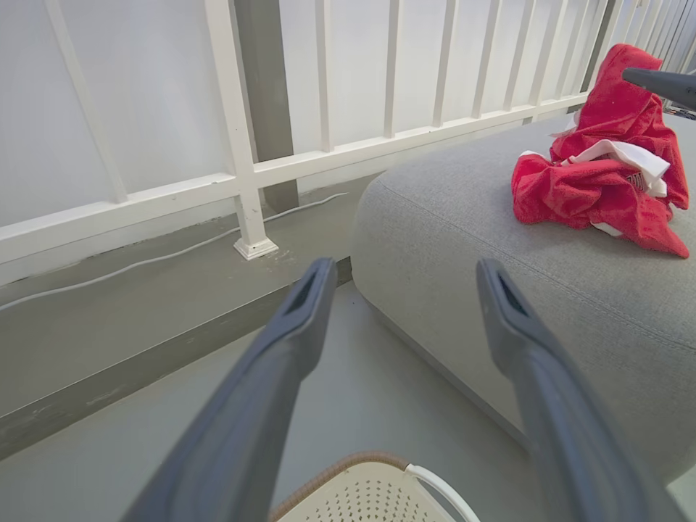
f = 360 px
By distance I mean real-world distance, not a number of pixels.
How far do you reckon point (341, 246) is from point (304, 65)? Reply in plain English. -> Looks like 45.6 centimeters.
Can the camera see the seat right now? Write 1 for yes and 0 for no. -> 1
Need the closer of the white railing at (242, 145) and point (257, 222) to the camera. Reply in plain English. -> Should be the white railing at (242, 145).
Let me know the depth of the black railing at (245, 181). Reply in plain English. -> I don't see the black railing anywhere in the frame.
